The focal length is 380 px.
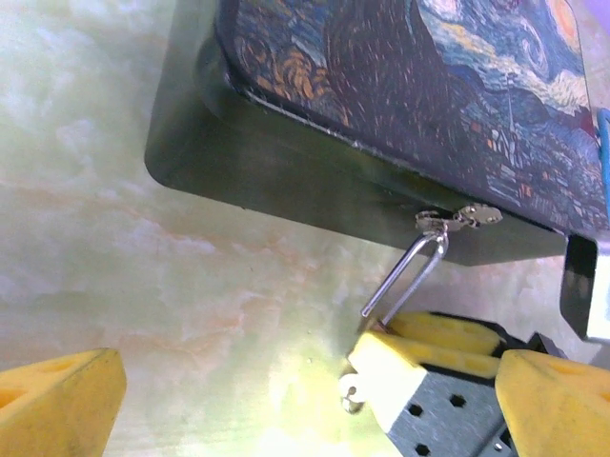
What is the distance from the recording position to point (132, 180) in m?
0.155

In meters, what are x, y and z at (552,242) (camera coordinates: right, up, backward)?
(0.127, -0.007, -0.190)

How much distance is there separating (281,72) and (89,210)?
0.314 ft

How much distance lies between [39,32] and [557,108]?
0.820 ft

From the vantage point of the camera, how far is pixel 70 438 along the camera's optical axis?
0.246 ft

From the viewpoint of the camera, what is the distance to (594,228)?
0.202 m

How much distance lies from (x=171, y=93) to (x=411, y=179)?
90mm

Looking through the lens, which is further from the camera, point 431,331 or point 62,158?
point 431,331

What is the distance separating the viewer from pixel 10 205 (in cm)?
13.0

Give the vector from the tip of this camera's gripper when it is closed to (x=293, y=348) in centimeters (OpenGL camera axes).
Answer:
(-0.7, -2.9, -8.7)

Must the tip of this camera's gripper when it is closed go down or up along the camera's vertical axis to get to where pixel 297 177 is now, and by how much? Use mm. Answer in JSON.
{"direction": "up", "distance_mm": 49}

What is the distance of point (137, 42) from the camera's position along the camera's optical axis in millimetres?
166

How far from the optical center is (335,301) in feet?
0.662

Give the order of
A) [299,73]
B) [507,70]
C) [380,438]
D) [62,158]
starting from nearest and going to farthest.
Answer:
[299,73] < [62,158] < [507,70] < [380,438]

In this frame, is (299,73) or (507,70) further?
(507,70)

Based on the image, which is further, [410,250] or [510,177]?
[410,250]

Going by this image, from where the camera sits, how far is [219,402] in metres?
0.157

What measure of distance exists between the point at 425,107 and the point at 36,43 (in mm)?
150

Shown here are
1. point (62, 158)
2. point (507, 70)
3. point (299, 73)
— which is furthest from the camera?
point (507, 70)

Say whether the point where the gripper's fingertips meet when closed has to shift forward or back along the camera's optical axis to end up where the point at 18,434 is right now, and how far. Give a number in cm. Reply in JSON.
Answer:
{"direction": "back", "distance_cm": 3.3}

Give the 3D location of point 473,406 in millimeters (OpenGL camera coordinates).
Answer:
(64, -68, -142)

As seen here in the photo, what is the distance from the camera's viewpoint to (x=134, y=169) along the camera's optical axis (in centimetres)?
15.6

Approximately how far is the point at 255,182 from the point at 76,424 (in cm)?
9.6

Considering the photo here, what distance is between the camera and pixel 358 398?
0.197m

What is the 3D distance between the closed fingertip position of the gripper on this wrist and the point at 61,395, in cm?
5.4

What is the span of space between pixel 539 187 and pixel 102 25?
209mm

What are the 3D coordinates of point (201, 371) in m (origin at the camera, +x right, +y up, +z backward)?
(-0.043, -0.060, -0.156)
